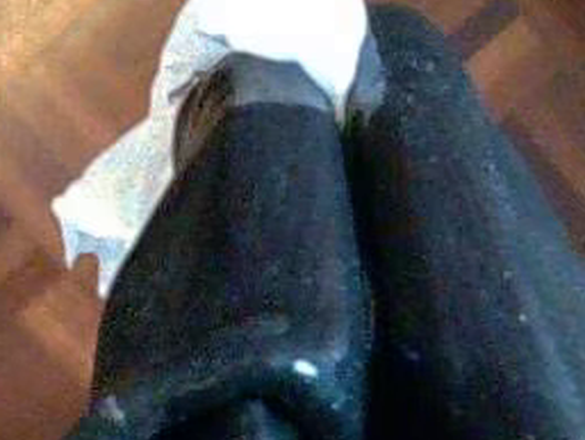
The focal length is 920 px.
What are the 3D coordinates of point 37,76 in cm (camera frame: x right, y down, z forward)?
(-18.0, -10.1, 63.4)

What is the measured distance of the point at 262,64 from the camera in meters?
0.073

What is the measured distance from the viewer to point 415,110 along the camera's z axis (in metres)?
0.069

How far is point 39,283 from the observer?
0.656 meters

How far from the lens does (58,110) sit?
0.640 m

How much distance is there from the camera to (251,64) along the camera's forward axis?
2.88 inches

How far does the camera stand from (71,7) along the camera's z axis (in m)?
0.629

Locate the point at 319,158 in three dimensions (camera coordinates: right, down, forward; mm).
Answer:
(2, -4, 62)

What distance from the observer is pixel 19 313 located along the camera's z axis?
65.9 cm

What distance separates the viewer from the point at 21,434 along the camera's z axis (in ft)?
2.221

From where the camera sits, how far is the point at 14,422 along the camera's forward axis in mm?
676
